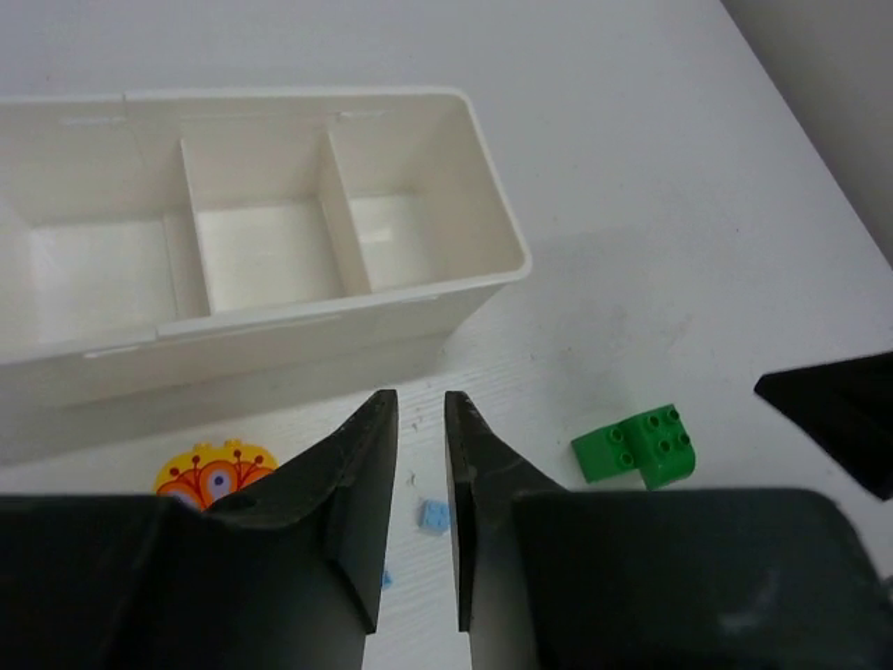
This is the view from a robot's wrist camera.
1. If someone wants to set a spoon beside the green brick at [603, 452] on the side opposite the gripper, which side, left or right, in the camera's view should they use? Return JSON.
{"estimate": "right"}
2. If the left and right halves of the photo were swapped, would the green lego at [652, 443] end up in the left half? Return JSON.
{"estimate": "yes"}
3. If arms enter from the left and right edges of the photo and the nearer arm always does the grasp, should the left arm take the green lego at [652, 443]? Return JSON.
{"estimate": "no"}
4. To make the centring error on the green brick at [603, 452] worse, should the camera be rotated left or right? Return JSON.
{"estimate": "left"}
